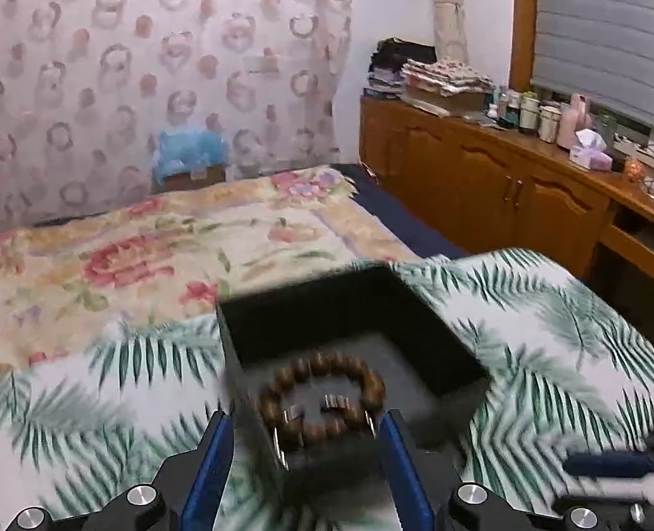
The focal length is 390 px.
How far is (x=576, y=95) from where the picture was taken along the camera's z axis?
47.39 inches

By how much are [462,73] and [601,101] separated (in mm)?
652

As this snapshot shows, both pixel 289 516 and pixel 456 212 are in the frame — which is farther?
pixel 456 212

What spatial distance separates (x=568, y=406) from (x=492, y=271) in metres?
0.182

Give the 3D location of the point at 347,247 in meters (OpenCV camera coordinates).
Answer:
(0.055, -0.048, 1.021)

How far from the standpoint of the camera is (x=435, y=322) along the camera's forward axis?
0.793ft

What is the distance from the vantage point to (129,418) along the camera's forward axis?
0.735ft

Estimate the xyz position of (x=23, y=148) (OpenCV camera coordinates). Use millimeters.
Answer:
(-1462, -648, 1426)

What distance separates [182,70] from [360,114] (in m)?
1.038

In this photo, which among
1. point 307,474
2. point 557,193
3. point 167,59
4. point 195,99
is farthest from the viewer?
point 195,99

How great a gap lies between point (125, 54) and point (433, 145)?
1.521 meters

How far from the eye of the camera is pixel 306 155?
6.961 feet

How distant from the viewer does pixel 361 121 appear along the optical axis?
2210mm

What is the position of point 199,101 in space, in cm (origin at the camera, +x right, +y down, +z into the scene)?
(-62.8, -85.6, 179.4)

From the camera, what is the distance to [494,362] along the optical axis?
0.285 metres

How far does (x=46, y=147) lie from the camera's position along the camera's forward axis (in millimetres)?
1491

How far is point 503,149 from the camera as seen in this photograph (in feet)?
4.439

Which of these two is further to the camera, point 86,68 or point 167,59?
point 167,59

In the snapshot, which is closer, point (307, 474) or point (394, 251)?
point (307, 474)

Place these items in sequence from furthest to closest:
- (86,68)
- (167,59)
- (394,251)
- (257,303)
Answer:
1. (167,59)
2. (86,68)
3. (394,251)
4. (257,303)

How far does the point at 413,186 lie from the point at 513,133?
1.981 feet

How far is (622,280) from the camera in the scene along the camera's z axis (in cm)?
122.2

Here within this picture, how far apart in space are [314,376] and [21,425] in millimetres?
228
